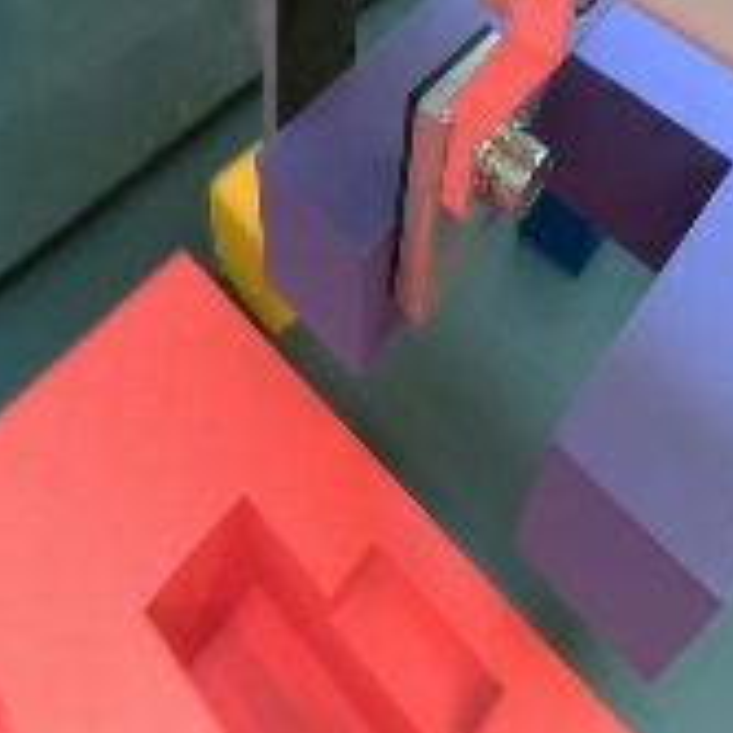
> Which is nearer in depth, the point at (x=708, y=432) or the point at (x=340, y=177)?
point at (x=708, y=432)
> Let me check the distance from the point at (x=340, y=177) to the point at (x=664, y=160). I need it in centimetres.
7.9
> Could you check which is nearer to the camera, the point at (x=32, y=98) or the point at (x=664, y=160)?
point at (x=664, y=160)
> What's the depth of the point at (x=340, y=28) in this frame (centimetres)?
15.6
> How much distance separates the camera from the point at (x=603, y=252) (centimetres)?
30.1
> Estimate the camera's range to the point at (x=651, y=384). I need it in centimetres.
12.7
> If you measured straight from the point at (x=651, y=384) to the point at (x=32, y=98) with a ruler, what would you get (centimetres)?
25.3
